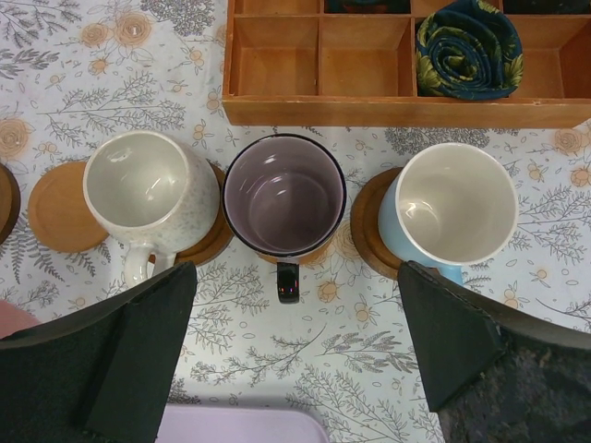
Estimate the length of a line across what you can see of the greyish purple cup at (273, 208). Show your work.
Actual span ≈ 8.6 cm
Edge pixels: (225, 183), (330, 238)
Span in pixels = √((330 - 225)² + (238 - 183)²) = 119 px
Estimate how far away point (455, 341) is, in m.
0.097
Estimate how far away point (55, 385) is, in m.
0.065
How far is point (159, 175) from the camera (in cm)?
32.8
